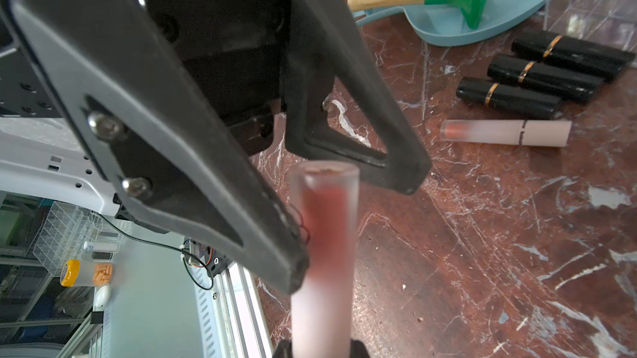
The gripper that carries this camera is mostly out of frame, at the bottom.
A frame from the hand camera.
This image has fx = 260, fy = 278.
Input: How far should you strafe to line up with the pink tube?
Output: Right: 0.001 m.
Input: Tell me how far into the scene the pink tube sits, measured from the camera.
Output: 0.063 m.
